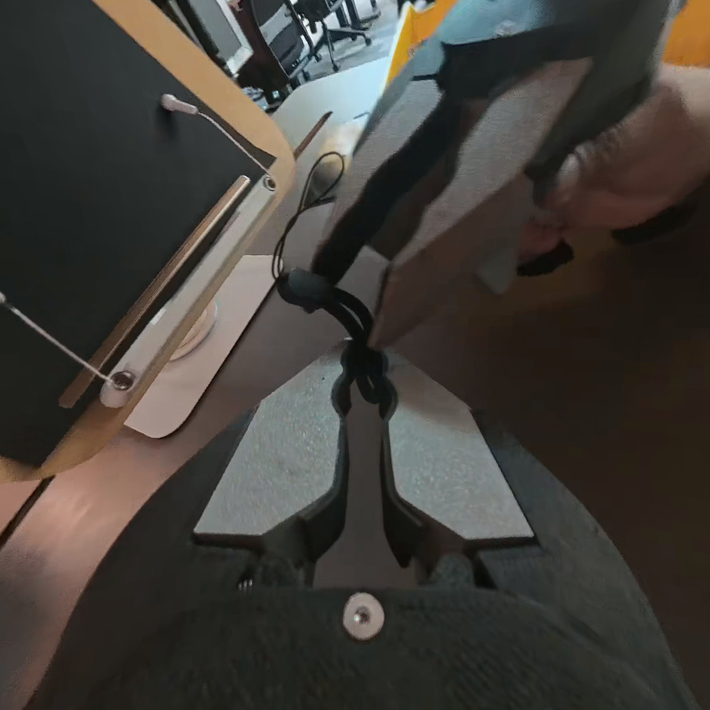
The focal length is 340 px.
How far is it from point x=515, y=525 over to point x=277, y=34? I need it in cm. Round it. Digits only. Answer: 305
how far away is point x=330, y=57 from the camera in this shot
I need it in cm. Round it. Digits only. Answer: 326
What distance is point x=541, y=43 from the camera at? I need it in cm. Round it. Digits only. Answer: 11
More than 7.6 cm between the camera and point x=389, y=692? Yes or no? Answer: no
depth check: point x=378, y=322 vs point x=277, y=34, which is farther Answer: point x=277, y=34
